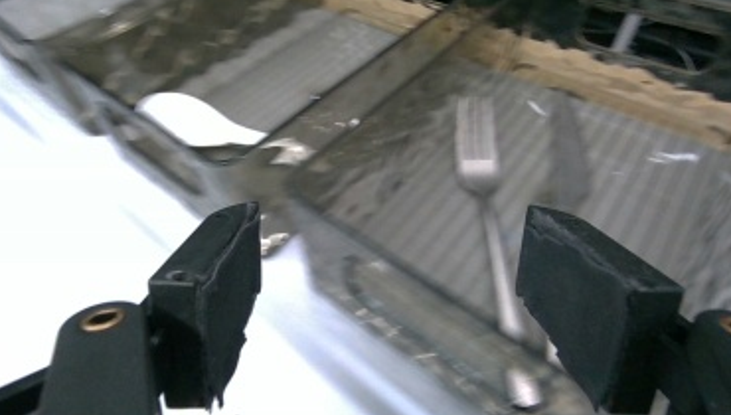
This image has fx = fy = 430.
Input: Now find how far the metal fork @ (479, 165) is from the white spoon @ (196, 119). Give it in centimetres. A rough figure will do.
Output: Around 19 centimetres.
Input: Report the depth value at the metal fork @ (479, 165). Give it in centimetres. A rough figure will do.
Output: Around 26 centimetres.
Input: What's the spatial distance between pixel (427, 125) and pixel (445, 52)? Give it in centimetres. A rough figure will do.
Output: Around 5 centimetres.
Input: How do pixel (502, 325) and the white spoon @ (196, 119) compare, which is closer to the camera?
Output: Pixel (502, 325).
Input: Is it the case that pixel (253, 117) is closer to the camera than pixel (445, 52)?
Output: No.
